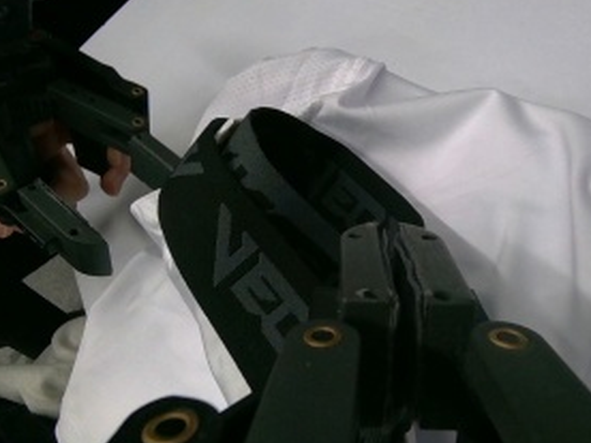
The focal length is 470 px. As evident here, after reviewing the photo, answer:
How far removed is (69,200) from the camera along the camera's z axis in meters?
0.254

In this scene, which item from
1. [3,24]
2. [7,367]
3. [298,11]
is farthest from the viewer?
[7,367]

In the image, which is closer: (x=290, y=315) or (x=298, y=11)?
(x=290, y=315)

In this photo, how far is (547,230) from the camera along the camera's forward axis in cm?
15.0

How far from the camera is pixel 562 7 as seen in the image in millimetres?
193

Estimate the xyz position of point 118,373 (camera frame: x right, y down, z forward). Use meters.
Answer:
(-0.084, 0.073, 0.231)

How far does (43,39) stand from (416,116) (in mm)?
186

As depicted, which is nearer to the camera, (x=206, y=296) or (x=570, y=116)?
(x=206, y=296)

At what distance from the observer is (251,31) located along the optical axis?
13.68 inches

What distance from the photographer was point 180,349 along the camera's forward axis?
0.220m

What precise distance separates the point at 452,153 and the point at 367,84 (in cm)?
4.6

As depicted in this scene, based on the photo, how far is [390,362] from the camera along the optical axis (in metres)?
0.075

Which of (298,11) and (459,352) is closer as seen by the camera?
(459,352)

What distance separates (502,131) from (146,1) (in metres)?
0.465

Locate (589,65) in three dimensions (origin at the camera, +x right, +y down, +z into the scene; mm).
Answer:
(115, -61, 172)

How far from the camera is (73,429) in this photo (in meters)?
0.225

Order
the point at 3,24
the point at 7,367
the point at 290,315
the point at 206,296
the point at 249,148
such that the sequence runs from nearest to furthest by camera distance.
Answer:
the point at 290,315, the point at 206,296, the point at 249,148, the point at 3,24, the point at 7,367

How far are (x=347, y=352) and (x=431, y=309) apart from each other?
0.016 metres

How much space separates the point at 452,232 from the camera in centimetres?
17.1

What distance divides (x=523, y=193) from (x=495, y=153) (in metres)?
0.023

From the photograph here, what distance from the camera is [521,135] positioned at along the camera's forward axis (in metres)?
0.174

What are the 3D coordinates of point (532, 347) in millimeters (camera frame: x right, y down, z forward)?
(34, 18, 63)

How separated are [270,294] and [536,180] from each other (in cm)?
11.2
